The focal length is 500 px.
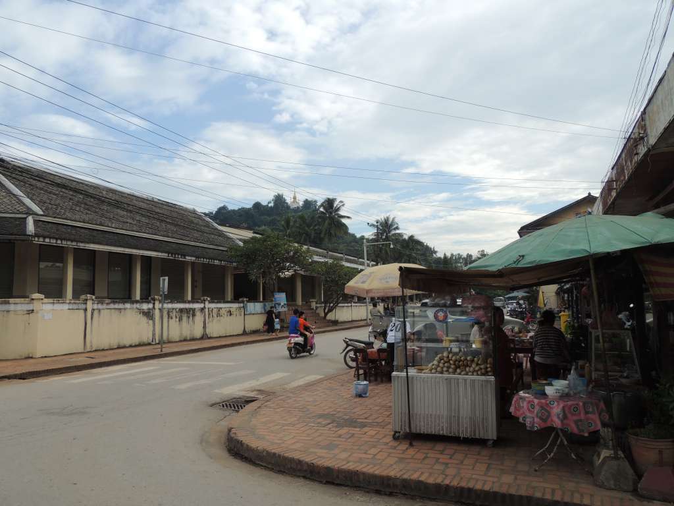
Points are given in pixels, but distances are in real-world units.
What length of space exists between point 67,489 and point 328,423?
3.45m

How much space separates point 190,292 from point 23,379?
14472 mm

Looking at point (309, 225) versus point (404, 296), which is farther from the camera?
point (309, 225)

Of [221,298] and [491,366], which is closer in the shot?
[491,366]

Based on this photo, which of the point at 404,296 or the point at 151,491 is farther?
the point at 404,296

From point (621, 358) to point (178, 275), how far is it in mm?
24262

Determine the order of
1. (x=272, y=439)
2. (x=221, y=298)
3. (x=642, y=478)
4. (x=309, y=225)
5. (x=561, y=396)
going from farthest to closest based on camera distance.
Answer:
(x=309, y=225) → (x=221, y=298) → (x=272, y=439) → (x=561, y=396) → (x=642, y=478)

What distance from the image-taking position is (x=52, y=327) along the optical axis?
1652 cm

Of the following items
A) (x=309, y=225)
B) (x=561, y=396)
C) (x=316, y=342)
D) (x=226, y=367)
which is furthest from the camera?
(x=309, y=225)

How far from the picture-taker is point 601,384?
6.66m

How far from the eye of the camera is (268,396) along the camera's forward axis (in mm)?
9742

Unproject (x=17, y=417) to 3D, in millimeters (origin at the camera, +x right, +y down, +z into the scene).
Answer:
(-5180, 2662, 8117)

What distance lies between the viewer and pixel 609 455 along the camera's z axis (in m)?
4.76

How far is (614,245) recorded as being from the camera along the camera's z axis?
192 inches

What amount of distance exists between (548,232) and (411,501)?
3.23 meters

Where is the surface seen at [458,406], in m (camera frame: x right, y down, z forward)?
(1.47, 1.85, 6.05)

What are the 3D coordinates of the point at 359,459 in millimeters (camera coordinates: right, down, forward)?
(253, 2298, 5578)

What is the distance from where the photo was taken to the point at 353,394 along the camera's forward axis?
9438 millimetres

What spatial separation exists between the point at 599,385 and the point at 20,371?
1342cm

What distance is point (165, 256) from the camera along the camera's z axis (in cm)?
2311

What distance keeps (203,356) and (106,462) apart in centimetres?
1261

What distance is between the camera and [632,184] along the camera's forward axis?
846 cm

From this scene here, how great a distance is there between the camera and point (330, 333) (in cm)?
2997
